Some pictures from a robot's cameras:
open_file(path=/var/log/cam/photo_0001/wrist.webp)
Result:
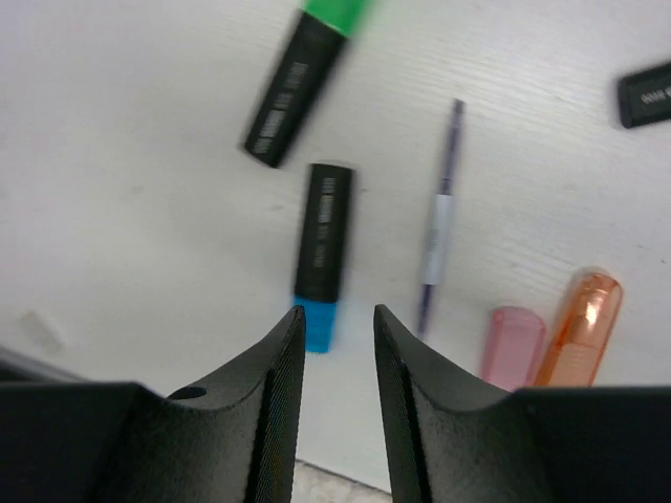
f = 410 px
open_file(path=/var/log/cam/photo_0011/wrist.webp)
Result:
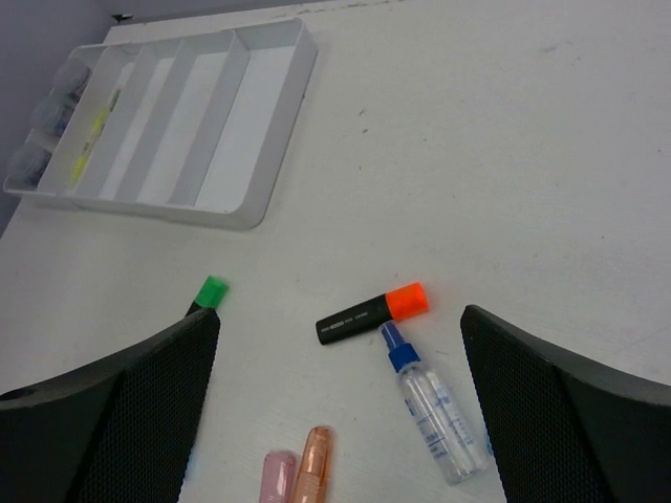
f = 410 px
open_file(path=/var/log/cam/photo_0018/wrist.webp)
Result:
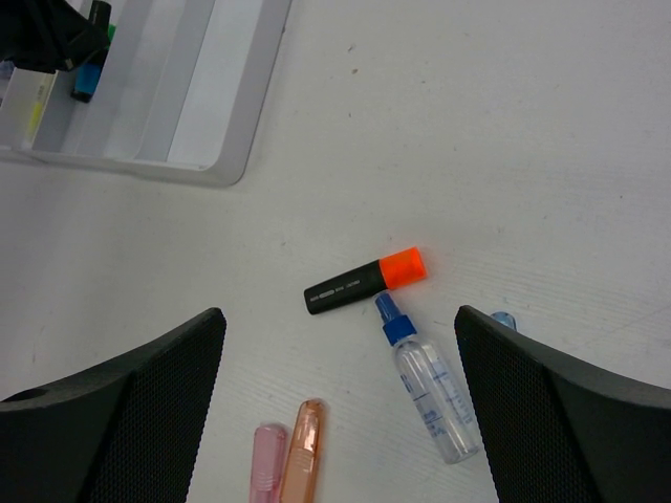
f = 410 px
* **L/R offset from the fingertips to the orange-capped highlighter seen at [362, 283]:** Right by 16 mm.
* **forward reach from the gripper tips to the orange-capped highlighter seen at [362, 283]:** 118 mm.
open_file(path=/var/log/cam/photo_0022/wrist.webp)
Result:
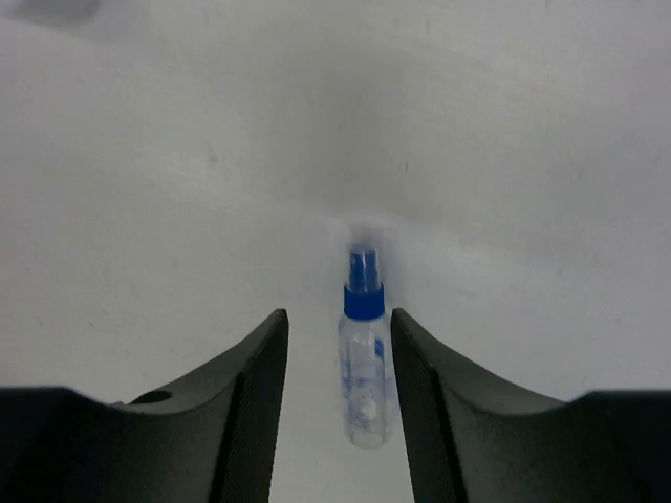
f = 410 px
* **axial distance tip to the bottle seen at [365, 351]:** 33 mm.
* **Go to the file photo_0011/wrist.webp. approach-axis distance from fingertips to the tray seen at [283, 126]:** 344 mm.
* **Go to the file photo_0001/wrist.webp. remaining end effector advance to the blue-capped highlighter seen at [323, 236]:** 65 mm.
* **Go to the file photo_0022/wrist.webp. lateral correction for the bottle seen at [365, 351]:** Right by 14 mm.
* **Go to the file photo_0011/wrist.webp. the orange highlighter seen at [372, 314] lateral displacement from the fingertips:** Right by 27 mm.
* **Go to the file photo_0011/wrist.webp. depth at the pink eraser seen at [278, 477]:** 350 mm.
